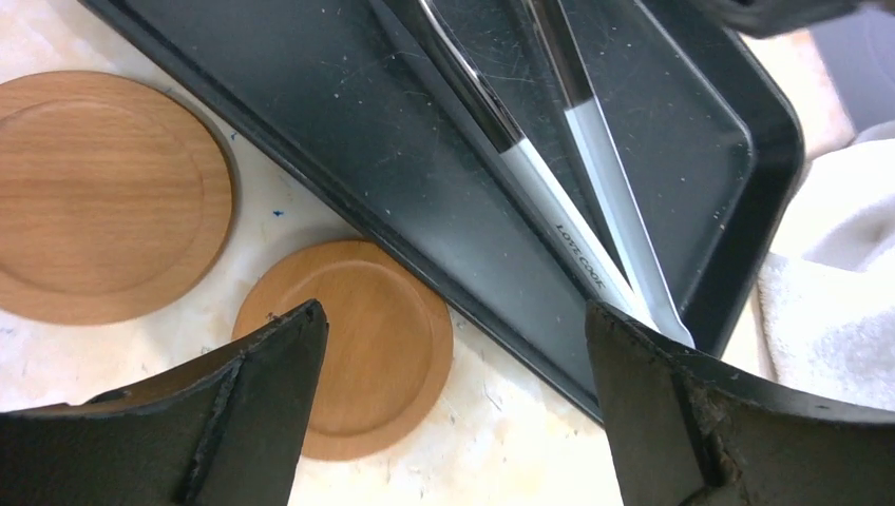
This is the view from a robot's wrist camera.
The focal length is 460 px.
Q: Assuming x increases rightward, does the black tray near (290, 63) have a smaller x-coordinate than the image's centre pixel?
A: yes
Q: To get the white towel near (827, 273) centred in the shot as soon as possible, should the camera turn left or right?
A: right
